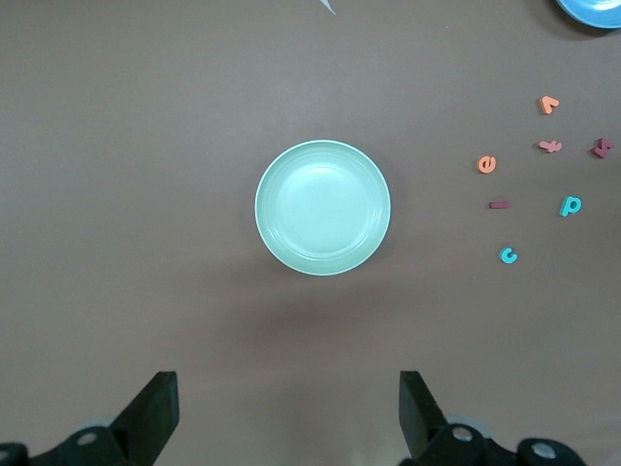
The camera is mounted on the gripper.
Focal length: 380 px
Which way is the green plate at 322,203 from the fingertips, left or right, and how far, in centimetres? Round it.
right: 2 centimetres
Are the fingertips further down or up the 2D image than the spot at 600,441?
up
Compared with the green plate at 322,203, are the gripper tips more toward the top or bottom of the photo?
bottom
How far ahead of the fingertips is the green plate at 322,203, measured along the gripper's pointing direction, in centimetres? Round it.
~41 centimetres
